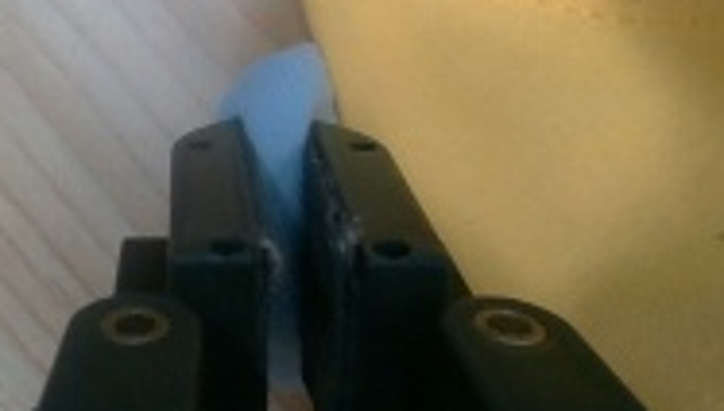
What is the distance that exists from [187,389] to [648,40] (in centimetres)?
11.8

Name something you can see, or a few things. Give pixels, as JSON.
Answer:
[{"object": "yellow cloth", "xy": [706, 83]}]

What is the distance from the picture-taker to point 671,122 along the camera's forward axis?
0.501 feet

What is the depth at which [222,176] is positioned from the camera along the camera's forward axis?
9.2 centimetres

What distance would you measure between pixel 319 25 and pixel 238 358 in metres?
0.07

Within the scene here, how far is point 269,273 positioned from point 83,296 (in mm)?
55

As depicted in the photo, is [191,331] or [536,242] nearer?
[191,331]

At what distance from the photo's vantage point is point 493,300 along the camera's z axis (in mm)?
80

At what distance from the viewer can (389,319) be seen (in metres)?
0.08

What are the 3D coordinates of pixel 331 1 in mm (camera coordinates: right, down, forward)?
(-5, -33, 137)

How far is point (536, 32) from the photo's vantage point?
0.16m

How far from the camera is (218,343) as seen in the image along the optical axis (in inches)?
3.12

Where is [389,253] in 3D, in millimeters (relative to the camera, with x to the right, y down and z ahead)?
(2, 4, 82)

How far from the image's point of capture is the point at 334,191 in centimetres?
9.1

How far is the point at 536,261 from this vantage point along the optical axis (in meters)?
0.14

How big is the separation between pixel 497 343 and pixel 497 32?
9.0 centimetres

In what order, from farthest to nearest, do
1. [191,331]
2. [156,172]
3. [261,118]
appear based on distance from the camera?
[156,172] > [261,118] > [191,331]

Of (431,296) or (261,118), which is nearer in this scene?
(431,296)
